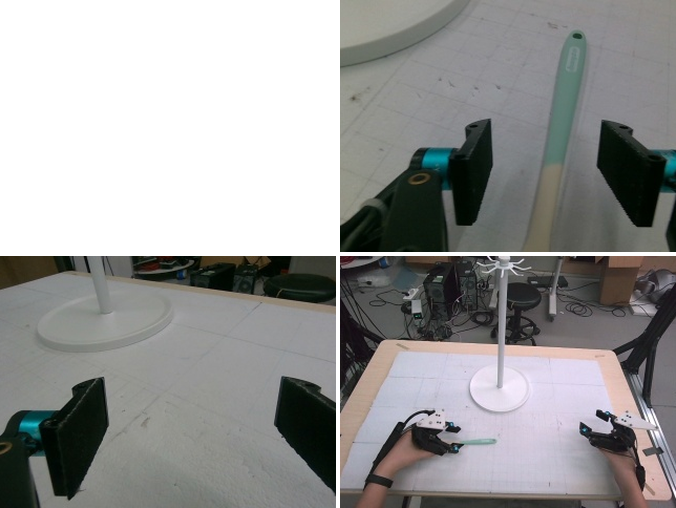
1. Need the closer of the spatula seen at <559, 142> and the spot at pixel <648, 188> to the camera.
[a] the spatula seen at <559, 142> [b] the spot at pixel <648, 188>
[b] the spot at pixel <648, 188>
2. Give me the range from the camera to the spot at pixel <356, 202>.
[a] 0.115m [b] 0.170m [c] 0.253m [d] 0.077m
[a] 0.115m
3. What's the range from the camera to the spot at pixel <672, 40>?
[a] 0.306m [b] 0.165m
[b] 0.165m
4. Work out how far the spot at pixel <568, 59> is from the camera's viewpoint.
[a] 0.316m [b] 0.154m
[b] 0.154m
